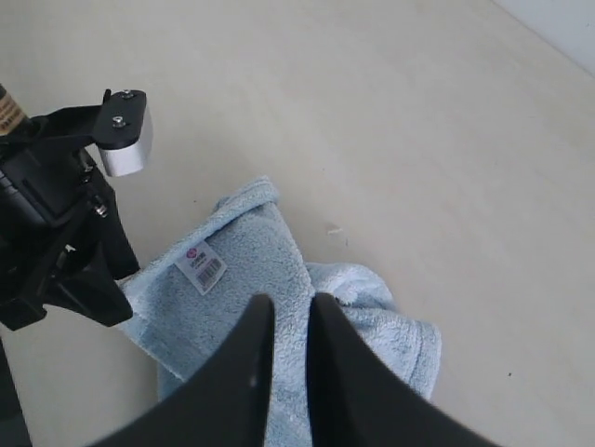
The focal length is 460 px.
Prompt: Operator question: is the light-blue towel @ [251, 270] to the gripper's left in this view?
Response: yes

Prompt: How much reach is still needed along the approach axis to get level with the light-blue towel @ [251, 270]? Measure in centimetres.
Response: I'd say 20.9 centimetres.

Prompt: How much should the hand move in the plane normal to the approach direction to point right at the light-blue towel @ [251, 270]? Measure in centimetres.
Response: Shift 3.1 centimetres left and 9.8 centimetres down.

